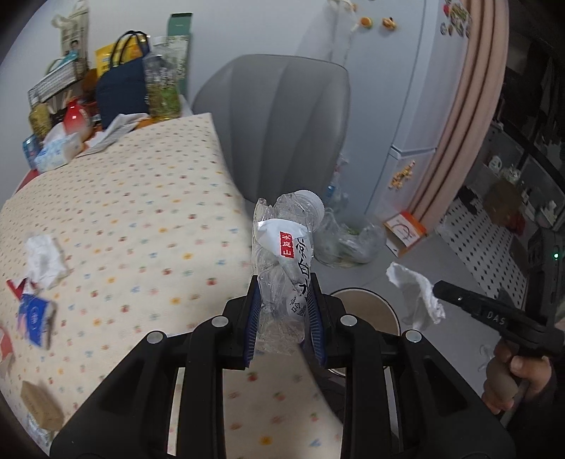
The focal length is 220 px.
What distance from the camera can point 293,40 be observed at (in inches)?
29.28

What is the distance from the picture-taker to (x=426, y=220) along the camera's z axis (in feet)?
3.888

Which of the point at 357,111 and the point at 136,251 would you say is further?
the point at 357,111

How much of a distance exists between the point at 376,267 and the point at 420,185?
1.921ft

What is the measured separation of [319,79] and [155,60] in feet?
1.301

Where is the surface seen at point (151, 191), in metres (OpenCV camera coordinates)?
(-0.180, -0.048, 0.258)

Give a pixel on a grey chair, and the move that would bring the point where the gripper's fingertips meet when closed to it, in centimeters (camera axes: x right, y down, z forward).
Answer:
(283, 126), offset (0.2, -29.7, 40.1)

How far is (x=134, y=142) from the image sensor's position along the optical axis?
1.182ft

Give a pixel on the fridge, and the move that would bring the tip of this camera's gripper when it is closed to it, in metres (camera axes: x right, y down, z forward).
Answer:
(405,88), offset (0.481, -0.570, 0.487)

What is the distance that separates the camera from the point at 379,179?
932 millimetres

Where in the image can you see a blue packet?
(35, 318)

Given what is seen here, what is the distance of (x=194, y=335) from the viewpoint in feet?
0.214

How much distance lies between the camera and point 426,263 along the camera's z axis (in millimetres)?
1125

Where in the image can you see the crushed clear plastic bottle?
(284,268)

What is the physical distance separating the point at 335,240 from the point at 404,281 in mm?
753

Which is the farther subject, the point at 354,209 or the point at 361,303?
the point at 354,209

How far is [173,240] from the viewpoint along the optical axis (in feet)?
0.678

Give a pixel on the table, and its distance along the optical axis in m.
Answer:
[148,226], 0.216 m

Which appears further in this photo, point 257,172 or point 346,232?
point 346,232

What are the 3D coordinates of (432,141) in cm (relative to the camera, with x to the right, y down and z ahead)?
(78.1, -44.2, 86.8)

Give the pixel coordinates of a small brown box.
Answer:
(41,406)

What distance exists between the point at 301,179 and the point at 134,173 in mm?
369

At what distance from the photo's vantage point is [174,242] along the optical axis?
0.671 ft
